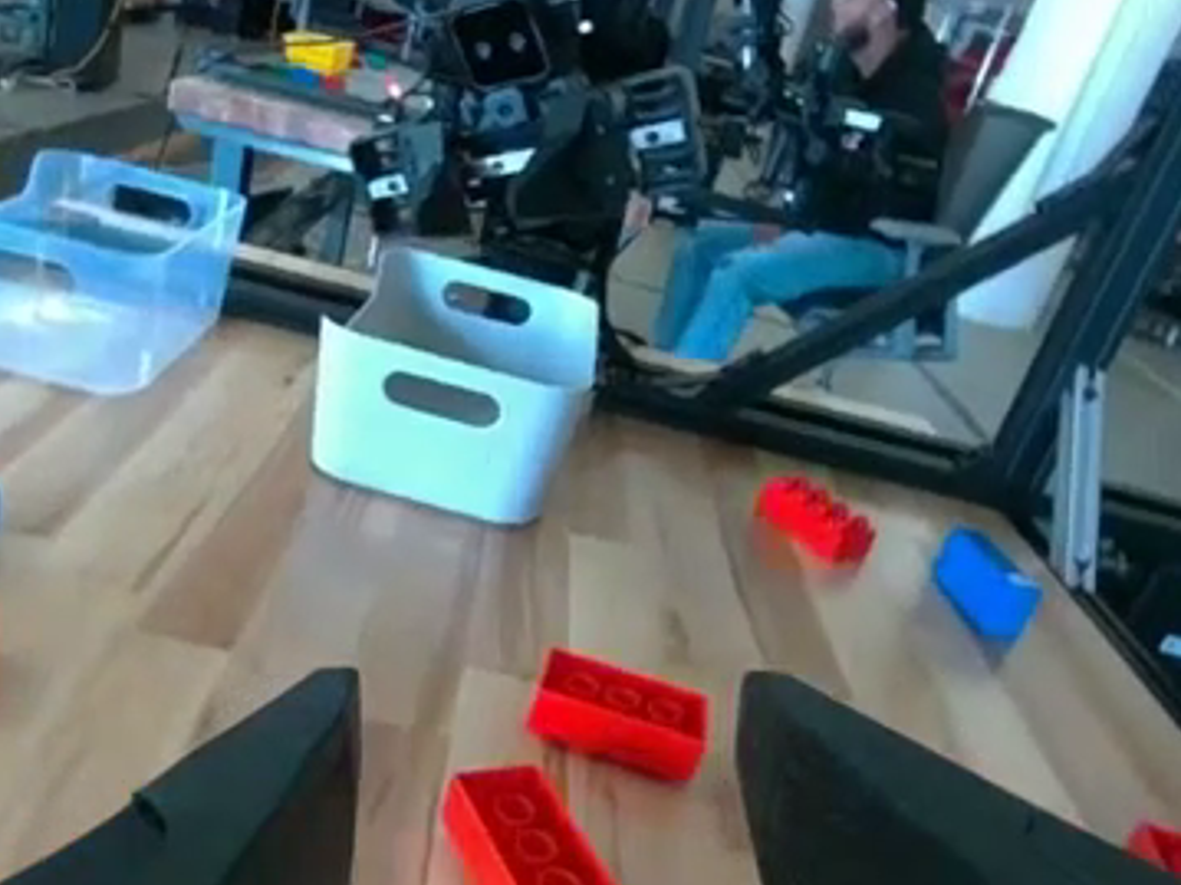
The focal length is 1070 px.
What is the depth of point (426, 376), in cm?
51.1
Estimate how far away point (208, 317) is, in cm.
68.4
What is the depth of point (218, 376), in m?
0.634
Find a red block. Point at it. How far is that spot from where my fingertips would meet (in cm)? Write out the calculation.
Where the fingertips would meet: pixel (570, 726), depth ≈ 11.0 cm
Red block: pixel (620, 715), depth ≈ 38.9 cm
Ahead = object depth - fingertip depth = 38.9 - 11.0 = 27.9 cm
Right of the fingertips ≈ 4.4 cm
Down from the fingertips ≈ 4.5 cm
Total distance = √(ahead² + right² + down²) = √(27.9² + 4.4² + 4.5²) = 28.6 cm
